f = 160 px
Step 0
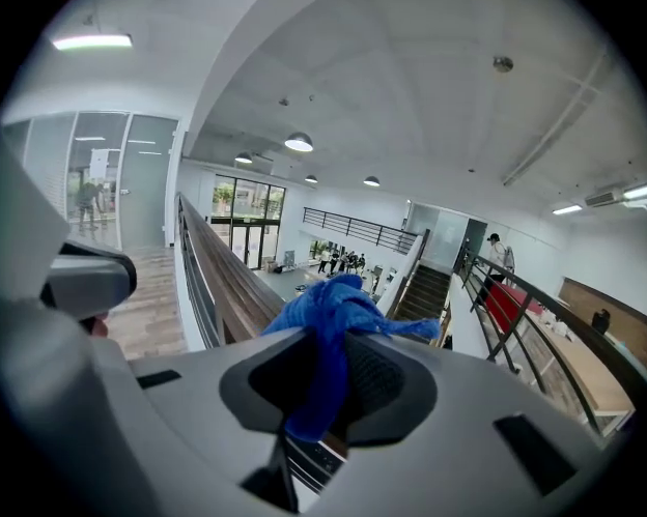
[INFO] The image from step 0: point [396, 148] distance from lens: 4.0 metres
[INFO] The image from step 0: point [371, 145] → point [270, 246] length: 6.8 metres
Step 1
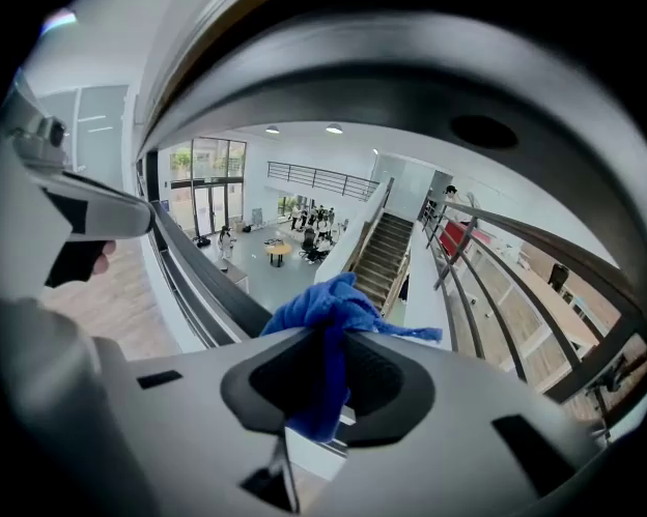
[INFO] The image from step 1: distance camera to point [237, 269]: 4.2 metres
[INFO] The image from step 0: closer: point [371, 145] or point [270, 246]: point [371, 145]
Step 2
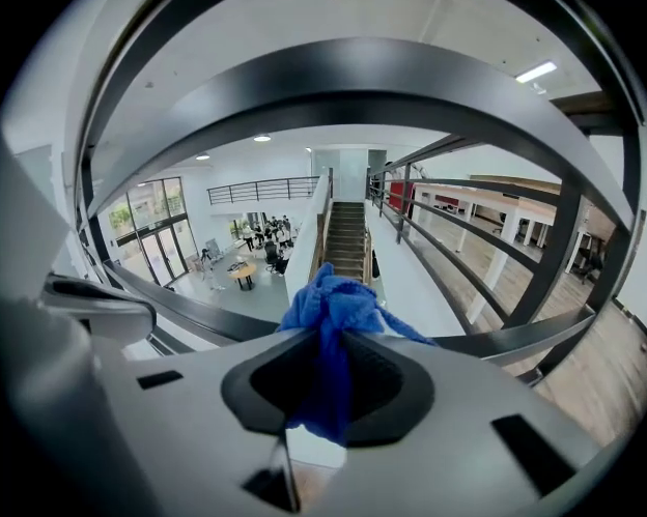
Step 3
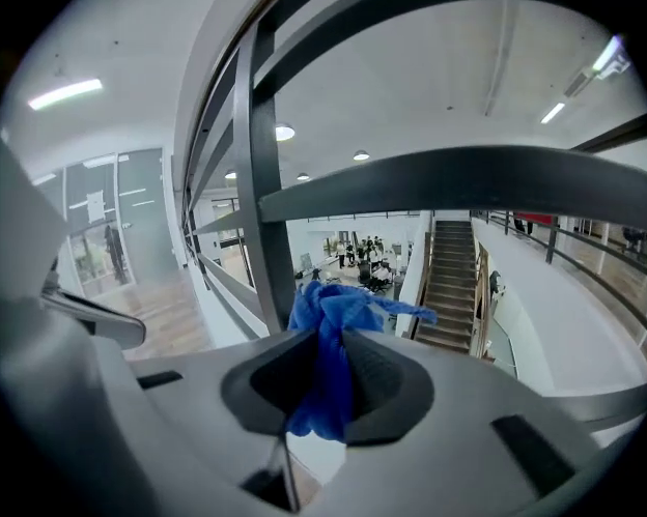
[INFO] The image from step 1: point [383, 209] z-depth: 5.5 metres
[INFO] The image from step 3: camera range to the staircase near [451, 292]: 3.1 metres
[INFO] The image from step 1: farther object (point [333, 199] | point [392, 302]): point [333, 199]
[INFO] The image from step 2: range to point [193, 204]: 6.1 metres
